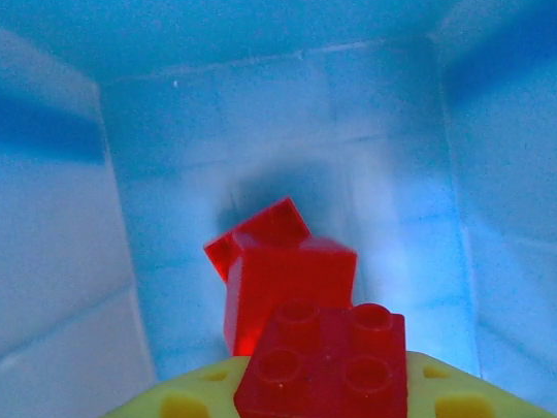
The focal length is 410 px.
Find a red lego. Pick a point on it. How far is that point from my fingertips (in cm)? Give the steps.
Where the fingertips would meet: at (327, 378), depth ~ 9.3 cm
Red lego: at (321, 396), depth ~ 6.4 cm
Forward = object depth - fingertip depth = 6.4 - 9.3 = -2.9 cm
Right of the fingertips ~ -0.1 cm
Down from the fingertips ~ -0.8 cm
Distance = sqrt(forward**2 + right**2 + down**2) = sqrt((-2.9)**2 + (-0.1)**2 + (-0.8)**2) = 3.0 cm
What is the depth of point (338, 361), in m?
0.072
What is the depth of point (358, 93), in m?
0.146
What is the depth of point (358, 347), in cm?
7.5
